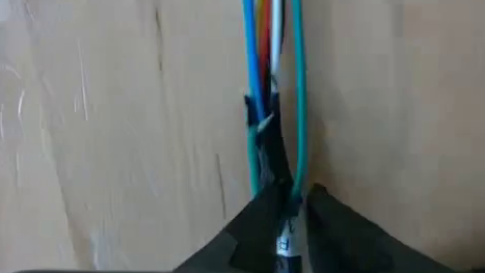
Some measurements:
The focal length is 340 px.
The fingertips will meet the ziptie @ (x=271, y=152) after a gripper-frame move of 6 mm to the left, 17 mm up and 2 mm forward.
